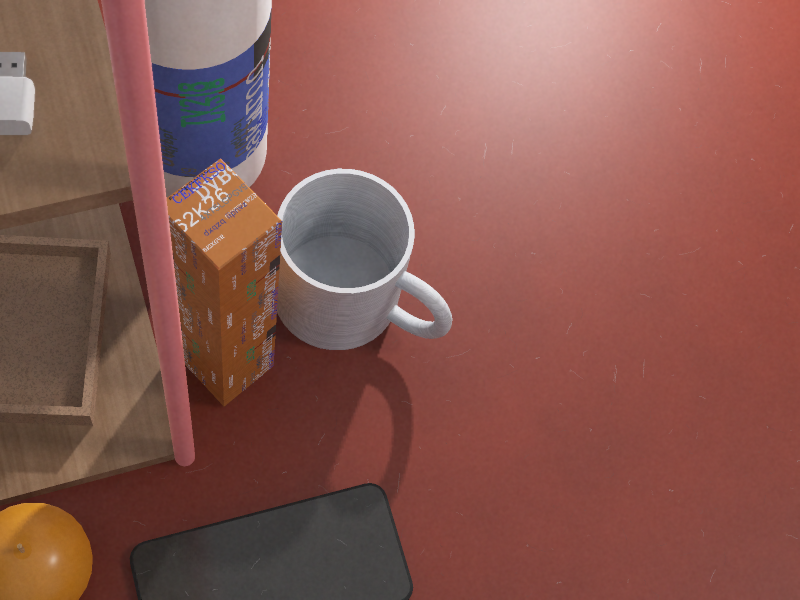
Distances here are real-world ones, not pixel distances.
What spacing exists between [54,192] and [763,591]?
1.623 ft

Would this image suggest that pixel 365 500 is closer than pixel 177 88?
No

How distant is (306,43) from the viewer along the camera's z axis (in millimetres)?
882

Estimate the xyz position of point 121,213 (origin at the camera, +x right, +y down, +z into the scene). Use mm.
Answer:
(-171, -53, 818)

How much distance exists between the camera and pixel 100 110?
0.47m

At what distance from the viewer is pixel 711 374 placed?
0.82 m

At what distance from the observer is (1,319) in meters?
0.77

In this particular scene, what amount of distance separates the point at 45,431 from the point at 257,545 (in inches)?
5.33

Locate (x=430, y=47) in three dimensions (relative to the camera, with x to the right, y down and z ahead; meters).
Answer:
(0.020, -0.168, 0.891)

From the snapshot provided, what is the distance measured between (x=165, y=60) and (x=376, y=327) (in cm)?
20.4

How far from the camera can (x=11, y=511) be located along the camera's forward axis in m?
0.69

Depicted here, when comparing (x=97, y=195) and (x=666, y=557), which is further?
(x=666, y=557)

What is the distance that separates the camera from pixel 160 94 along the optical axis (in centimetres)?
70.9

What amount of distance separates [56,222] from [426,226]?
225 millimetres

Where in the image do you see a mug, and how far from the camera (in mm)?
(349,251), 820 mm

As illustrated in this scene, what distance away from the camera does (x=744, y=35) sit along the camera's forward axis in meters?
0.92

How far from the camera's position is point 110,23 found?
36.9 cm

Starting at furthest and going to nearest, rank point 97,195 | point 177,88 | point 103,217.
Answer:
point 103,217, point 177,88, point 97,195
